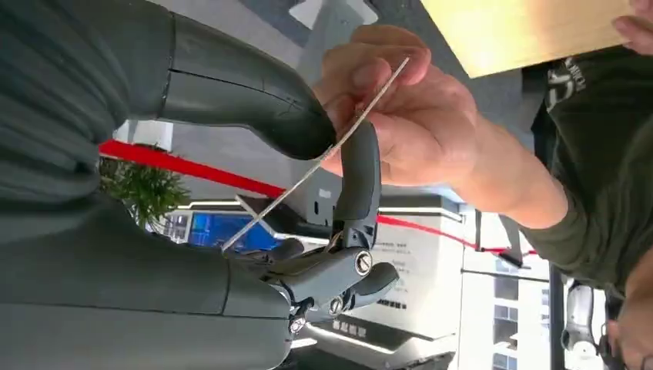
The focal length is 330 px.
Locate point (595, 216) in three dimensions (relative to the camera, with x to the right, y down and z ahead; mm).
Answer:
(475, 51, 583)

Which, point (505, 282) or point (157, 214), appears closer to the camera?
point (157, 214)

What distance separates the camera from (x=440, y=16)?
0.44 m

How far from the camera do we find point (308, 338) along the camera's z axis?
513.5 centimetres

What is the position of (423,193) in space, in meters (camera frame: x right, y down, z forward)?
(1.429, 0.097, 4.916)

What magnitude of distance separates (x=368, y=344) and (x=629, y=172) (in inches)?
180.66

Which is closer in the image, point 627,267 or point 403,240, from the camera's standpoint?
point 627,267

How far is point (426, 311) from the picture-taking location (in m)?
4.29

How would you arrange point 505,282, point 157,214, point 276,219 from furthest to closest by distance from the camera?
1. point 505,282
2. point 157,214
3. point 276,219

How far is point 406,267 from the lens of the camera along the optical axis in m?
4.64

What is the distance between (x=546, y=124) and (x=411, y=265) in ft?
12.85

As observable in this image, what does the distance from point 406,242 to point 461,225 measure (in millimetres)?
944

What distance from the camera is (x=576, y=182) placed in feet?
2.02

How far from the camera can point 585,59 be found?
25.98 inches

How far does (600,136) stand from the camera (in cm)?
60.7

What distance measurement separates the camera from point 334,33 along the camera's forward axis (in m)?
1.36

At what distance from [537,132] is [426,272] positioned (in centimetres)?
378.1
